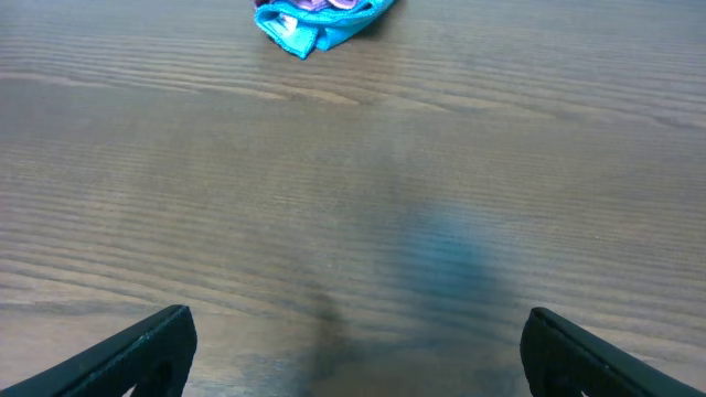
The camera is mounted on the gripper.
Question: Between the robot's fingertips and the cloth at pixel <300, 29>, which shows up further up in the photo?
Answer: The cloth at pixel <300, 29>

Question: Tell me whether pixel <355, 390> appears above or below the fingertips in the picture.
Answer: Below

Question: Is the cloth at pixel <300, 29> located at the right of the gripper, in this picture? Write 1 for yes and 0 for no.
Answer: 0

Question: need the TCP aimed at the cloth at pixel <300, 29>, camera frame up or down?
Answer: Up

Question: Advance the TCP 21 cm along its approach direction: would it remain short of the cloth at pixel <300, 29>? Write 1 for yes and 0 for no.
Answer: 1

